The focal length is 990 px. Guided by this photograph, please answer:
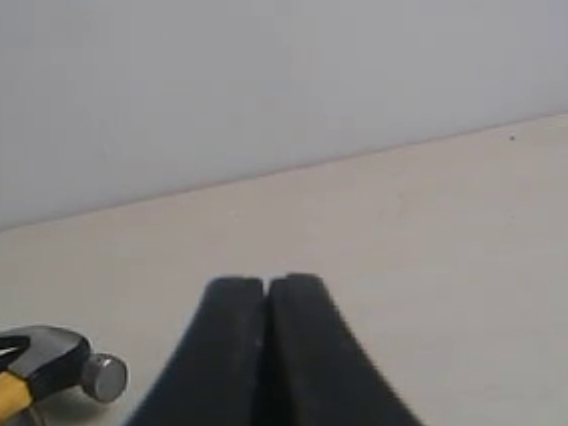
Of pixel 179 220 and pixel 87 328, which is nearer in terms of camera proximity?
pixel 87 328

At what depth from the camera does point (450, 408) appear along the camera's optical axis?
0.477 meters

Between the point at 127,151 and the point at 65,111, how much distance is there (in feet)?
0.188

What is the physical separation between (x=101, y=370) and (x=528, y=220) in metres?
0.258

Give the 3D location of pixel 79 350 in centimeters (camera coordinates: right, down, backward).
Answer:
(-11.3, 7.5, -55.8)

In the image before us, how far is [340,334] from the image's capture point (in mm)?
103

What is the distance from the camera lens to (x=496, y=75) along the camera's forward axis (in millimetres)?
684

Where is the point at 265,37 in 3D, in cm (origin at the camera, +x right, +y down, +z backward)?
(-1.3, -12.5, -69.6)

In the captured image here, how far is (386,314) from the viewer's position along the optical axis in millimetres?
555

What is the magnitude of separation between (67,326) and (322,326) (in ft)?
1.898

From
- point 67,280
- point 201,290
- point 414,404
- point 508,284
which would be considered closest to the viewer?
point 414,404

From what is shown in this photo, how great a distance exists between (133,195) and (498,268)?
1.099 ft

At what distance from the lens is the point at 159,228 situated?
0.740 metres

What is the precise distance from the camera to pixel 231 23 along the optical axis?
0.694 metres

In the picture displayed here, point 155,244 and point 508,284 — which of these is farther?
point 155,244

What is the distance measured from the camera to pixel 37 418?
0.551m

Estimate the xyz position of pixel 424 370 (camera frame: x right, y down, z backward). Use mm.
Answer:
(69, 76, -505)

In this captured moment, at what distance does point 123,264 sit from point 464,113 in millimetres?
265

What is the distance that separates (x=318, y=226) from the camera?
2.179 ft

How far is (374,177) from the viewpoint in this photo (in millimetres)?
698

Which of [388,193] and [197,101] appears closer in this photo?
[388,193]

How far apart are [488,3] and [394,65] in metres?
0.079

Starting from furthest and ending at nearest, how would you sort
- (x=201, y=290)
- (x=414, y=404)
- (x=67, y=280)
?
1. (x=67, y=280)
2. (x=201, y=290)
3. (x=414, y=404)
